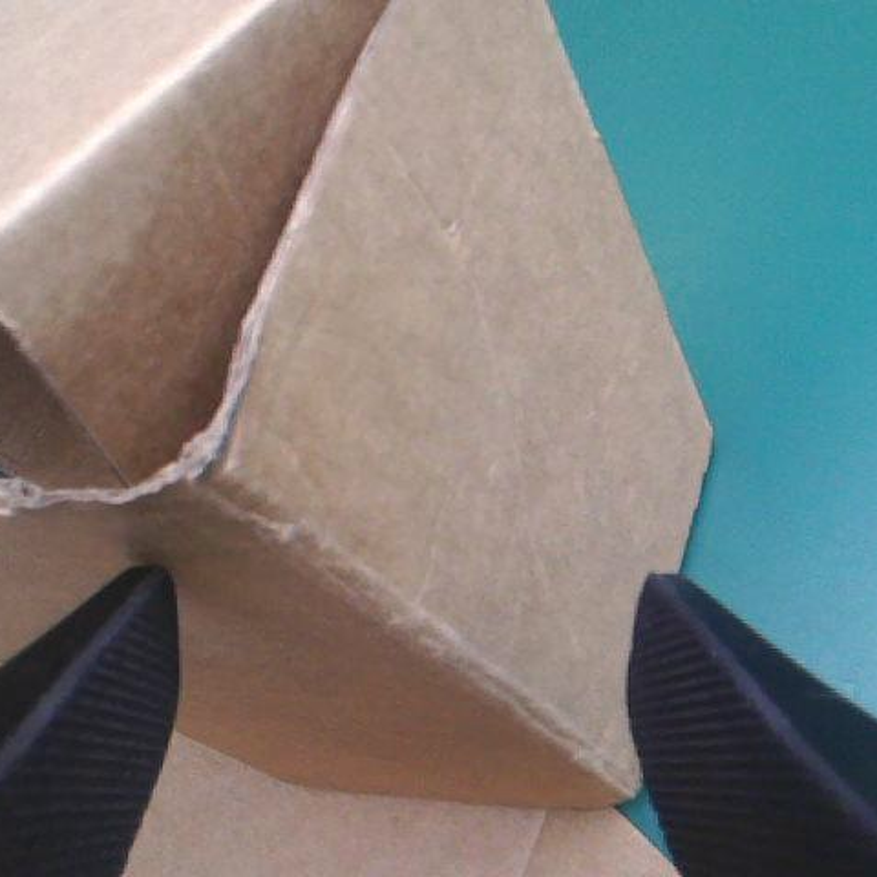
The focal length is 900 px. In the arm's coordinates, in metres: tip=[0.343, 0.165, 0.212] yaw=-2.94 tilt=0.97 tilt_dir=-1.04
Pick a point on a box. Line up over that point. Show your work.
Box: pixel (435, 479)
Going straight down, the gripper lands at: (495, 694)
Error right in the image ≈ 0.003 m
Error up in the image ≈ 0.024 m
Image right, in the arm's axes = (cos(yaw), sin(yaw)) = (cos(-2.94), sin(-2.94)) = (-0.980, -0.200)
Image up, in the arm's axes = (-sin(yaw), cos(yaw)) = (0.200, -0.980)
Move = error right × image right + error up × image up = 0.003 × (-0.980, -0.200) + 0.024 × (0.200, -0.980) = (0.002, -0.024) m
New position = tip + move = (0.343, 0.165) + (0.002, -0.024) = (0.345, 0.141) m
Distance to move = √(0.002² + (-0.024)²) = 0.024 m
Already lined up (within 0.02 m)? 0.024 ≥ 0.02, so no
